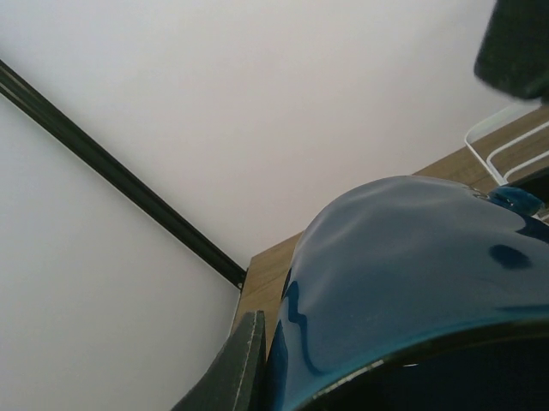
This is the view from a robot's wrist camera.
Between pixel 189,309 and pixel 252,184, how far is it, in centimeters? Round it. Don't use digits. twenty-six centimetres
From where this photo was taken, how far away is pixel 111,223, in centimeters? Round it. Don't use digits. fifty-eight centimetres
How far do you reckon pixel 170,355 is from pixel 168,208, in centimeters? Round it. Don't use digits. twenty-seven centimetres
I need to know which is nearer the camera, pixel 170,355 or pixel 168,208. pixel 170,355
